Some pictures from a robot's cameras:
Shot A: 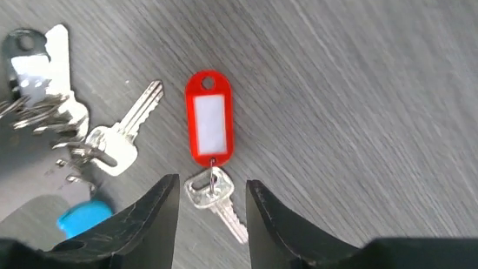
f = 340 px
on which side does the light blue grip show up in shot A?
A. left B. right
A
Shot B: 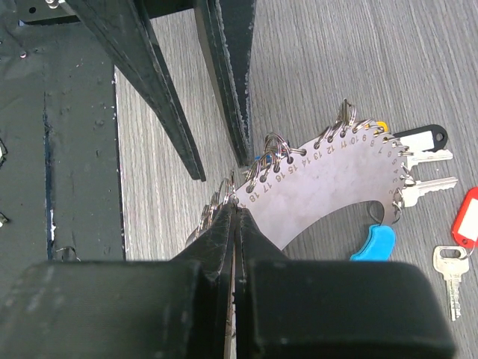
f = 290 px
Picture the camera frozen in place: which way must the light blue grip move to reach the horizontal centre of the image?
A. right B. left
B
